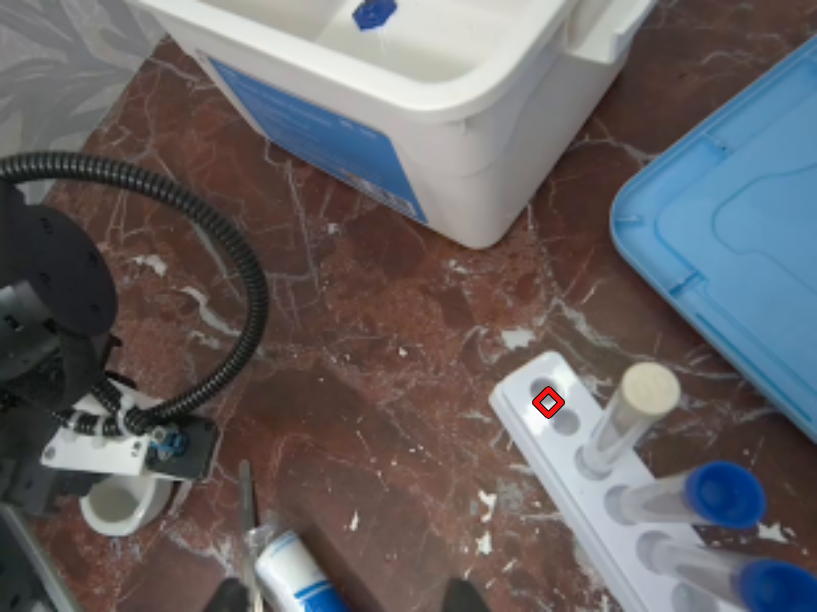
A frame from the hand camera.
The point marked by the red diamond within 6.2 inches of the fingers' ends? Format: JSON {"estimate": false}
